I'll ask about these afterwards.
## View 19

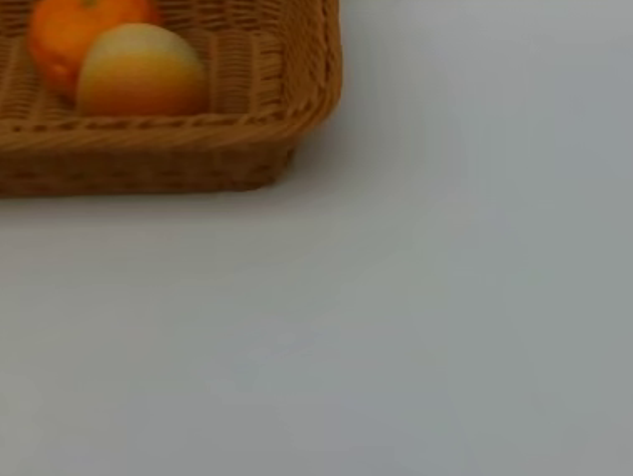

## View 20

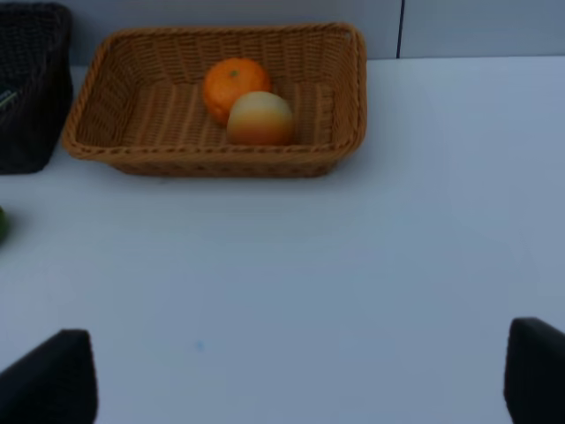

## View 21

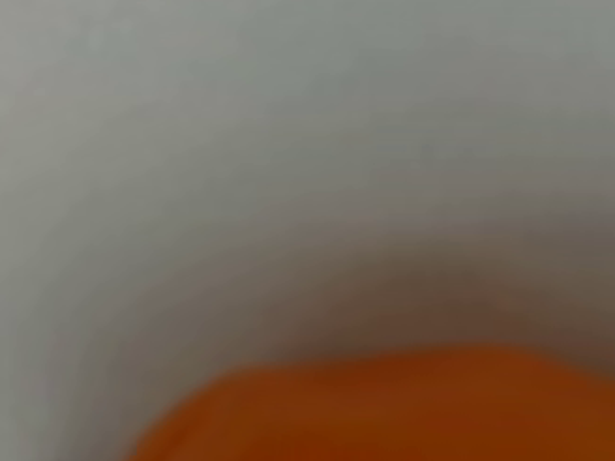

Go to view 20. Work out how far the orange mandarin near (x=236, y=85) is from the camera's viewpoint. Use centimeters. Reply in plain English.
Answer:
Measured from the camera, the orange mandarin near (x=236, y=85) is 54.9 cm away.
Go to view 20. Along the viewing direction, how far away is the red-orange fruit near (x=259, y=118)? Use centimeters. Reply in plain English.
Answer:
The distance from the camera to the red-orange fruit near (x=259, y=118) is 50.3 cm.
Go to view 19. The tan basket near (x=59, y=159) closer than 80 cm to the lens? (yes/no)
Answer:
Yes
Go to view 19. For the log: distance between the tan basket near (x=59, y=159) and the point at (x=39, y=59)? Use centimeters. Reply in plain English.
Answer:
Straight-line distance, the tan basket near (x=59, y=159) to the point at (x=39, y=59): 8.3 cm.
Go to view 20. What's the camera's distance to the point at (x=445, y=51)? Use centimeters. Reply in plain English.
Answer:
The image puts the point at (x=445, y=51) at a depth of 63.3 cm.
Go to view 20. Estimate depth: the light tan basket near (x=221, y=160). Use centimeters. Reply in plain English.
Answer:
From the lens, the light tan basket near (x=221, y=160) is about 49.8 cm away.
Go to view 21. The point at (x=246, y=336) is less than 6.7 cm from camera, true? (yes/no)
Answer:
No
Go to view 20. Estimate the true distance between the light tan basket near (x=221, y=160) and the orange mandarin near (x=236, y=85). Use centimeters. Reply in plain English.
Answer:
distance from the light tan basket near (x=221, y=160) to the orange mandarin near (x=236, y=85) is roughly 9.8 cm
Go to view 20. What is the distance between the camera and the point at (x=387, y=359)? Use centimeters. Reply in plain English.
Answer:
From the look of it, the point at (x=387, y=359) is 43.6 cm from the camera.
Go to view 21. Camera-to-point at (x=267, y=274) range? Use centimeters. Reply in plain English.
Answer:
The depth of the point at (x=267, y=274) is 11.2 cm.
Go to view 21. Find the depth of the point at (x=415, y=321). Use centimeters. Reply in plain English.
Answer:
Along the camera's viewing axis, the point at (x=415, y=321) is 11.3 cm out.
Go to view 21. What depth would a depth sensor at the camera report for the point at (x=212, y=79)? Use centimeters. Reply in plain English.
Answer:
From the look of it, the point at (x=212, y=79) is 10.8 cm from the camera.
